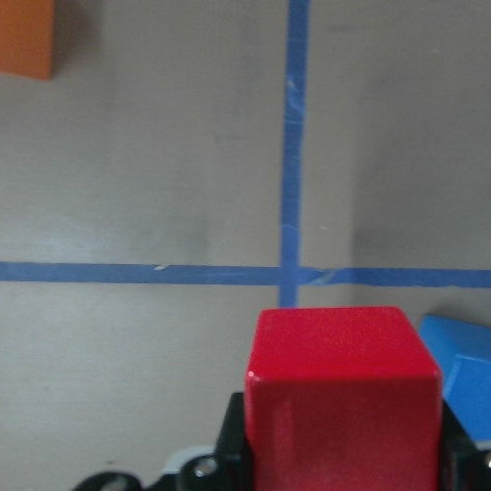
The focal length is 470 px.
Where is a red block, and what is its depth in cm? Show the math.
Position in the image: (344, 381)
Opposite edges: (244, 398), (440, 398)
Apparent size = 440 - 244 = 196 px
Actual size ~ 4.8 cm
Distance = focal length * actual size / apparent size = 470 * 4.8 / 196 = 11.5 cm
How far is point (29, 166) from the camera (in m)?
0.224
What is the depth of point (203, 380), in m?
0.253
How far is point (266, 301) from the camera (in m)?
0.245
